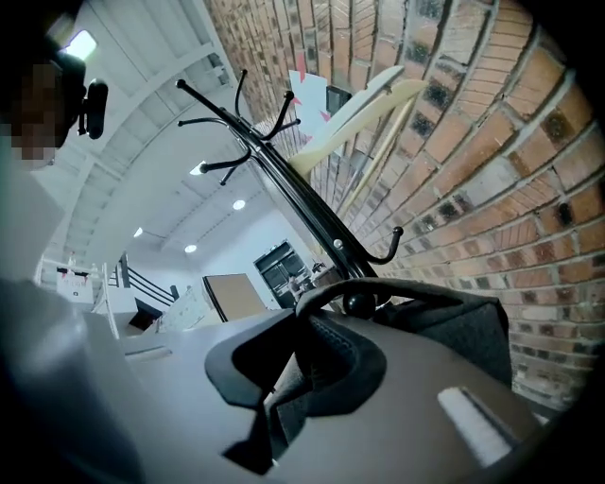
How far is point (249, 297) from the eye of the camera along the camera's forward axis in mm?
2043

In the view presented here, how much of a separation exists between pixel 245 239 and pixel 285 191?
5674mm

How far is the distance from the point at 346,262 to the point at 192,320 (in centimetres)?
213.4

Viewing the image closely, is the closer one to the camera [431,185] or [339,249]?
[339,249]

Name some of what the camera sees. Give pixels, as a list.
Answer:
- knobbed hook (359,303)

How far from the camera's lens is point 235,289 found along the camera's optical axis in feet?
6.185

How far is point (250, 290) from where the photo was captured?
2188 mm

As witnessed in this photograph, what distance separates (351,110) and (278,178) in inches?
6.35

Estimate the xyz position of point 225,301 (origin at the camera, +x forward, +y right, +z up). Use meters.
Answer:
(1.570, -0.957, -0.759)

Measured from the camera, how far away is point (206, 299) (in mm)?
1416

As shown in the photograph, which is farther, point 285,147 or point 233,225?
point 233,225

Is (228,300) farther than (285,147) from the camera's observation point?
Yes

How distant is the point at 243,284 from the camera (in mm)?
2127

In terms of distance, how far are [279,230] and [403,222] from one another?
5095 mm

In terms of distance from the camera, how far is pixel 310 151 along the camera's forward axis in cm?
23.2

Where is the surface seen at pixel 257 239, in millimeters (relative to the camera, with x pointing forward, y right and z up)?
(5398, -1748, 14)

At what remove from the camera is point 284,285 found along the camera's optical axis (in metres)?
5.164

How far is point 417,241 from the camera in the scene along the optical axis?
42.5 centimetres
